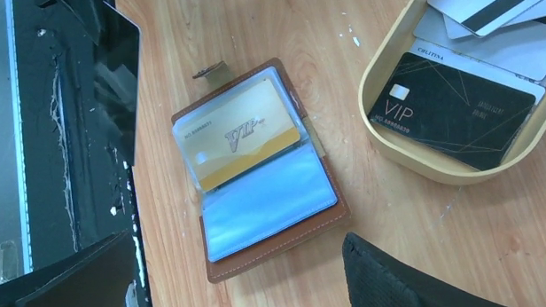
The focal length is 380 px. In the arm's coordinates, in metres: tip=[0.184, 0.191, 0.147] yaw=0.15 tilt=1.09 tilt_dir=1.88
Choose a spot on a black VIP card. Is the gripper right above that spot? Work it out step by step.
Black VIP card: pixel (449, 108)
Where the gripper would land: (287, 252)
Error right in the image: about 0.106 m
Error up in the image: about 0.091 m
Image right, in the arm's axes = (cos(yaw), sin(yaw)) = (cos(0.15), sin(0.15)) = (0.989, 0.149)
Image up, in the arm's axes = (-sin(yaw), cos(yaw)) = (-0.149, 0.989)
Move = error right * image right + error up * image up = 0.106 * (0.989, 0.149) + 0.091 * (-0.149, 0.989) = (0.091, 0.106) m
Target = tip + move = (0.184, 0.191) + (0.091, 0.106) = (0.275, 0.297) m
Distance to move = sqrt(0.091^2 + 0.106^2) = 0.140 m
Lined up (within 0.02 m)? 0.140 >= 0.02, so no
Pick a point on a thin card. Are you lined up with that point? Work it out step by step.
Thin card: pixel (480, 3)
Where the gripper would land: (287, 252)
Error right in the image: about 0.128 m
Error up in the image: about 0.155 m
Image right, in the arm's axes = (cos(yaw), sin(yaw)) = (cos(0.15), sin(0.15)) = (0.989, 0.149)
Image up, in the arm's axes = (-sin(yaw), cos(yaw)) = (-0.149, 0.989)
Move = error right * image right + error up * image up = 0.128 * (0.989, 0.149) + 0.155 * (-0.149, 0.989) = (0.103, 0.172) m
Target = tip + move = (0.184, 0.191) + (0.103, 0.172) = (0.287, 0.363) m
Distance to move = sqrt(0.103^2 + 0.172^2) = 0.200 m
Lined up (within 0.02 m)? 0.200 >= 0.02, so no
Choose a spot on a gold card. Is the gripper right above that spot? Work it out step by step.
Gold card: pixel (245, 130)
Where the gripper would land: (287, 252)
Error right in the image: about -0.035 m
Error up in the image: about 0.091 m
Image right, in the arm's axes = (cos(yaw), sin(yaw)) = (cos(0.15), sin(0.15)) = (0.989, 0.149)
Image up, in the arm's axes = (-sin(yaw), cos(yaw)) = (-0.149, 0.989)
Move = error right * image right + error up * image up = -0.035 * (0.989, 0.149) + 0.091 * (-0.149, 0.989) = (-0.048, 0.085) m
Target = tip + move = (0.184, 0.191) + (-0.048, 0.085) = (0.136, 0.276) m
Distance to move = sqrt((-0.048)^2 + 0.085^2) = 0.098 m
Lined up (within 0.02 m)? 0.098 >= 0.02, so no
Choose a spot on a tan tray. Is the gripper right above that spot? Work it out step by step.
Tan tray: pixel (397, 43)
Where the gripper would land: (287, 252)
Error right in the image: about 0.076 m
Error up in the image: about 0.136 m
Image right, in the arm's axes = (cos(yaw), sin(yaw)) = (cos(0.15), sin(0.15)) = (0.989, 0.149)
Image up, in the arm's axes = (-sin(yaw), cos(yaw)) = (-0.149, 0.989)
Move = error right * image right + error up * image up = 0.076 * (0.989, 0.149) + 0.136 * (-0.149, 0.989) = (0.055, 0.146) m
Target = tip + move = (0.184, 0.191) + (0.055, 0.146) = (0.239, 0.337) m
Distance to move = sqrt(0.055^2 + 0.146^2) = 0.156 m
Lined up (within 0.02 m)? 0.156 >= 0.02, so no
